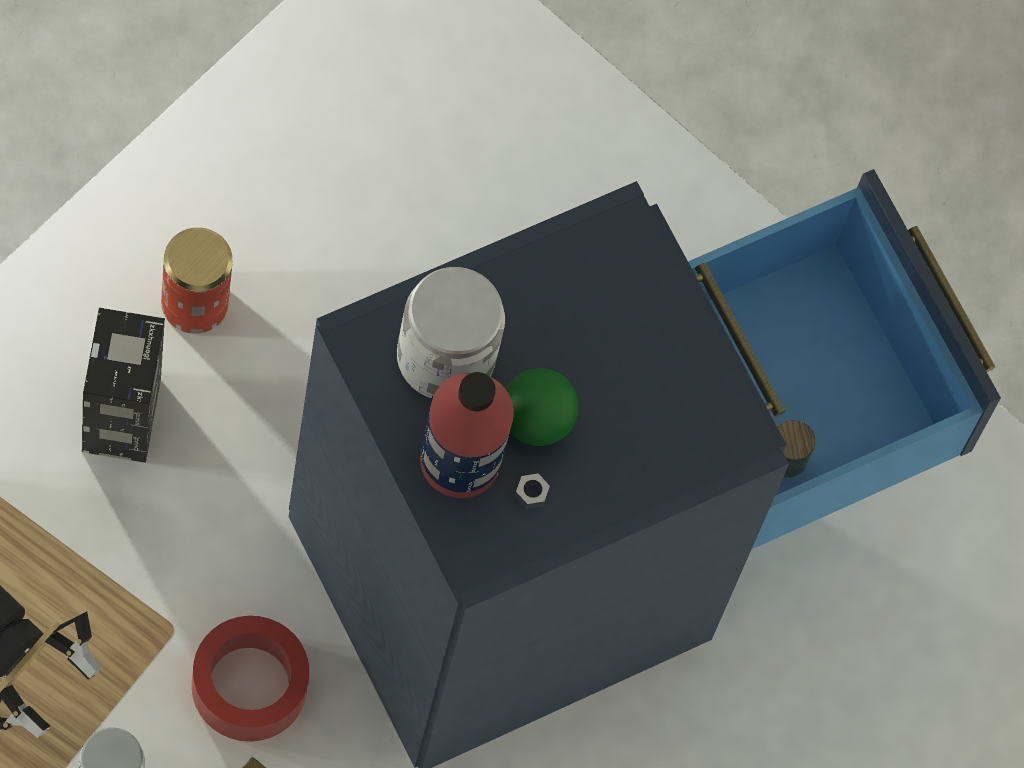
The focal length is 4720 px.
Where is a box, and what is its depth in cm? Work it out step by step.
Position in the image: (122, 384)
Endpoints: (86, 379), (158, 391)
Span in the image = √((158 − 86)² + (391 − 379)²) = 73 px
Real span ≈ 7.0 cm
Distance = focal length × real span / span in the image = 4720 × 7.0 / 73 = 452.6 cm
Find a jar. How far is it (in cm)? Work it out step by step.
Position in the image: (449, 328)
Endpoints: (441, 383), (464, 268)
Span in the image = √((464 − 441)² + (383 − 268)²) = 117 px
Real span ≈ 10.2 cm
Distance = focal length × real span / span in the image = 4720 × 10.2 / 117 = 411.5 cm
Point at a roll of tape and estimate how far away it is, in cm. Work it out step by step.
Position in the image: (263, 640)
Endpoints: (244, 740), (256, 616)
Span in the image = √((256 − 244)² + (740 − 616)²) = 125 px
Real span ≈ 11.8 cm
Distance = focal length × real span / span in the image = 4720 × 11.8 / 125 = 445.6 cm
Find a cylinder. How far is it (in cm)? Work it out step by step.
Position in the image: (797, 445)
Endpoints: (795, 420), (801, 471)
Span in the image = √((801 − 795)² + (471 − 420)²) = 51 px
Real span ≈ 4.9 cm
Distance = focal length × real span / span in the image = 4720 × 4.9 / 51 = 453.5 cm
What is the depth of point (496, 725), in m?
4.462
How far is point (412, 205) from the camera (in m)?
4.695
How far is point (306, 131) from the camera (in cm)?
471.2
